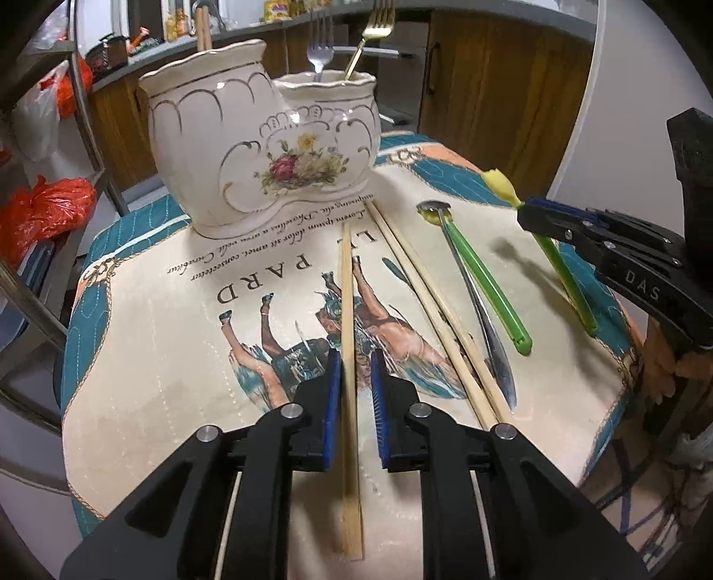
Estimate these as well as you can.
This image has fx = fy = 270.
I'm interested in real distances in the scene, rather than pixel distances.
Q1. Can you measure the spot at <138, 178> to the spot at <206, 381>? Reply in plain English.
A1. Between the spot at <138, 178> and the spot at <206, 381>, the distance is 164.9cm.

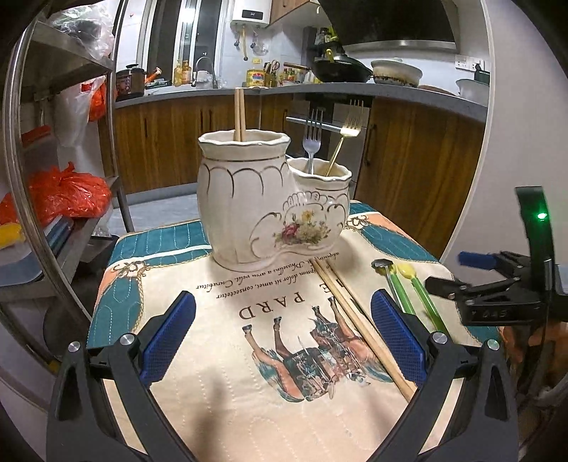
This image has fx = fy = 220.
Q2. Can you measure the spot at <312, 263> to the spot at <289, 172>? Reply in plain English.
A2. Between the spot at <312, 263> and the spot at <289, 172>, the distance is 10.7cm.

